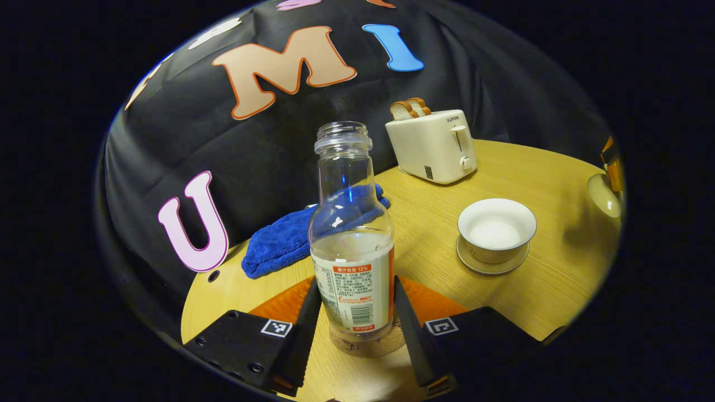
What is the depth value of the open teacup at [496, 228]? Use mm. About 168 mm from the camera.
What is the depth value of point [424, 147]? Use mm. About 322 mm from the camera.
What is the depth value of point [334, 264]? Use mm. About 99 mm from the camera.
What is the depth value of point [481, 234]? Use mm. About 171 mm from the camera.
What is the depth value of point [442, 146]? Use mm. About 295 mm from the camera.
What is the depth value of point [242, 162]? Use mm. About 385 mm from the camera.
